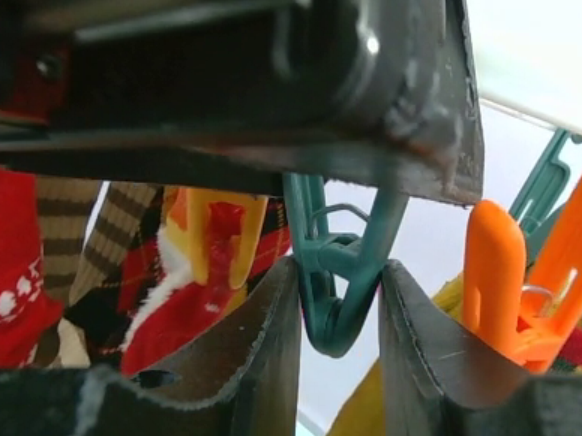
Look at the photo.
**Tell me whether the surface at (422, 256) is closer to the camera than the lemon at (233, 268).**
I don't see any lemon in this image.

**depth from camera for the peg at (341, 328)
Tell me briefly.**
About 137 millimetres.

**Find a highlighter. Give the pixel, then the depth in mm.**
I'd need a view that shows the highlighter, and this one doesn't.

